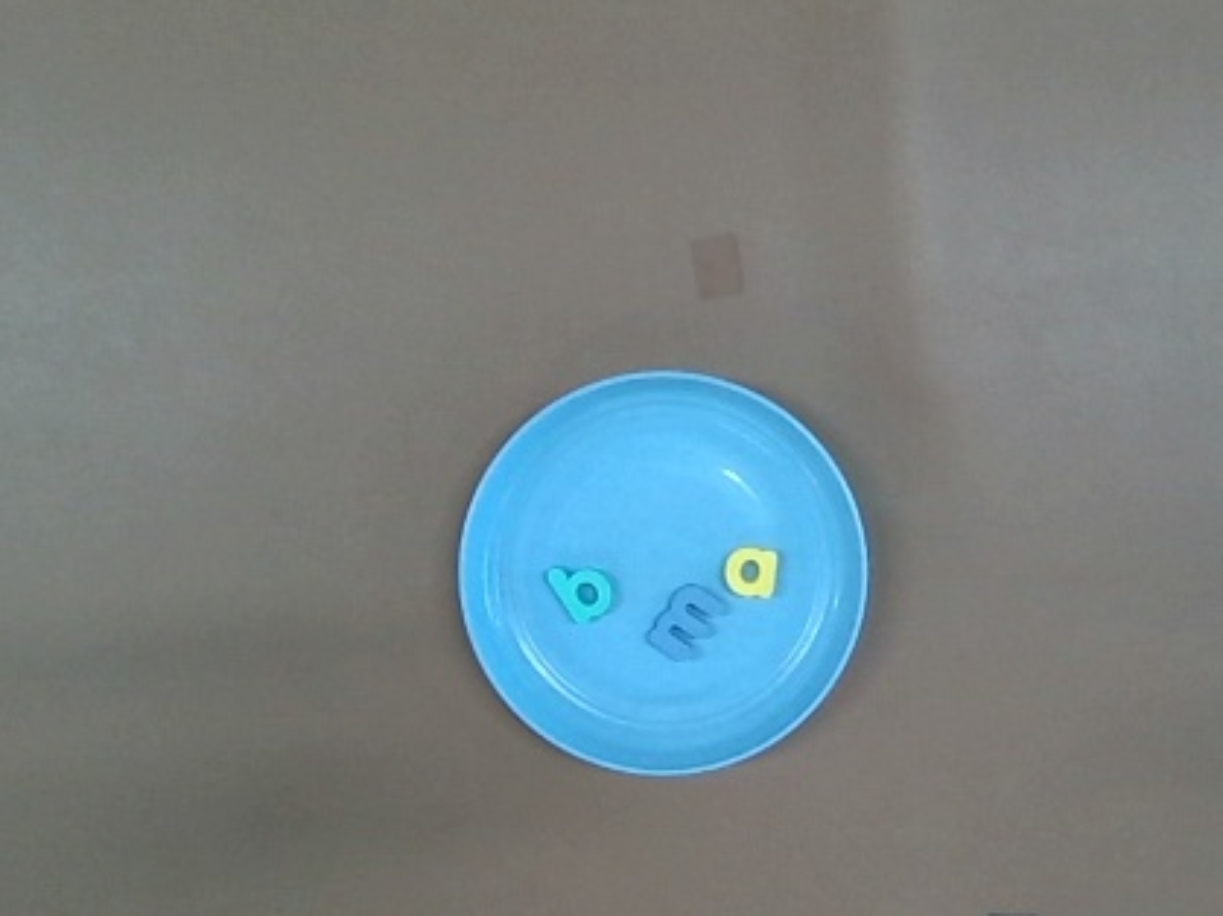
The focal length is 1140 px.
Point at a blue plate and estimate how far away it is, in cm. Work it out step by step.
Position in the image: (664, 552)
Endpoints: (459, 574), (868, 574)
Size in pixels = 868 - 459 = 409 px
Actual size ≈ 19.9 cm
Distance from the camera = focal length · actual size / size in pixels = 1140 · 19.9 / 409 = 55.5 cm
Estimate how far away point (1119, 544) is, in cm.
57.9
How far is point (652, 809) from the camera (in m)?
0.58
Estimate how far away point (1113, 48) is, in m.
0.56
